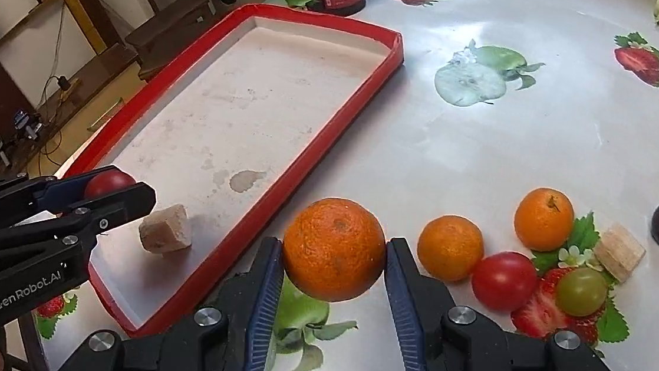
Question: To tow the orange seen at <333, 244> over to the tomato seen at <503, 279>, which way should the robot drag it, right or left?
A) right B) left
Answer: A

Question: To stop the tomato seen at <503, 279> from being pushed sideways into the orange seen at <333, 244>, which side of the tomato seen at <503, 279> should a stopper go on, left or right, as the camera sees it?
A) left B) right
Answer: A

